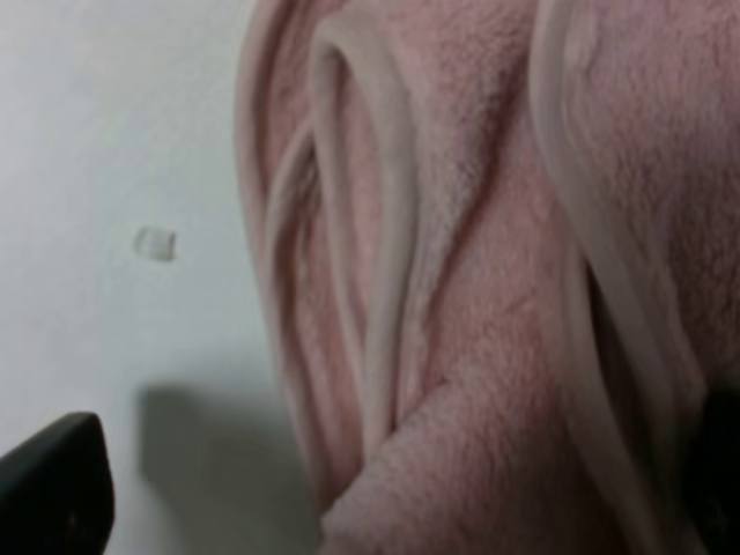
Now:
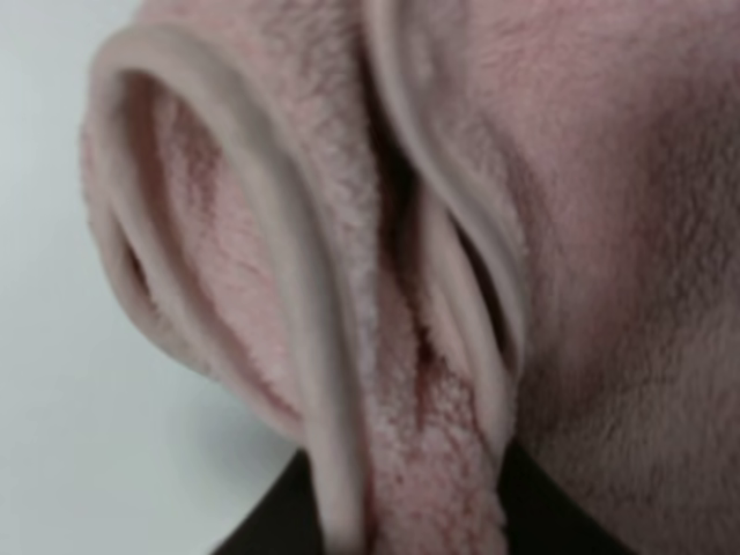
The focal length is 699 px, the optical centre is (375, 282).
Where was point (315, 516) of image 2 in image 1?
on the gripper
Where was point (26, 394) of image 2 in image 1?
out of view
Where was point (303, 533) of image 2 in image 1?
on the gripper
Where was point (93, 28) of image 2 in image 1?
out of view
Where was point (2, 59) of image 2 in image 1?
out of view
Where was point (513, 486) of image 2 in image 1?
on the gripper
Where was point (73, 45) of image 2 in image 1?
out of view
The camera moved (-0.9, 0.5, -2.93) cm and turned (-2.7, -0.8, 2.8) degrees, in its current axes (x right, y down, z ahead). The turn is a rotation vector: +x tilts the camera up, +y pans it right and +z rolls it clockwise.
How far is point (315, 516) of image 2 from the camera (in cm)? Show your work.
Same point in image 1: it moves with the camera, so can't triangulate
Estimated depth ≈ 8.6 cm
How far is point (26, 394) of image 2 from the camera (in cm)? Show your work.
Same point in image 1: out of view, so can't triangulate
Estimated depth ≈ 15.1 cm
